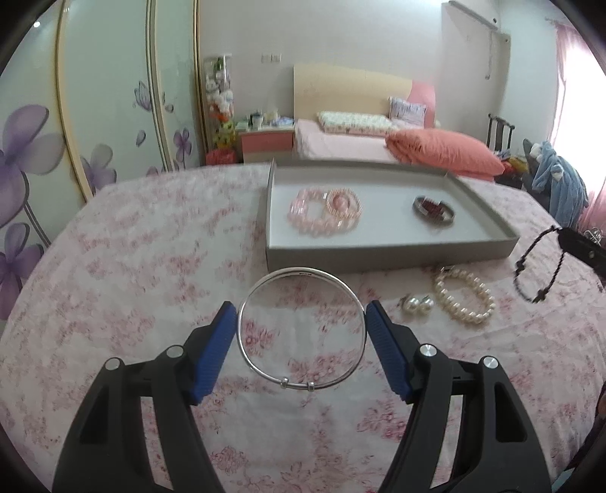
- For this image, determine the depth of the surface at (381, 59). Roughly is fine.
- Depth: 1594 mm.
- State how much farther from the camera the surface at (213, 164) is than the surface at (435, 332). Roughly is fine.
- Close to 1624 mm.
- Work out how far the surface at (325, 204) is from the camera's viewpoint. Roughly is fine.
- It's 295 mm away.
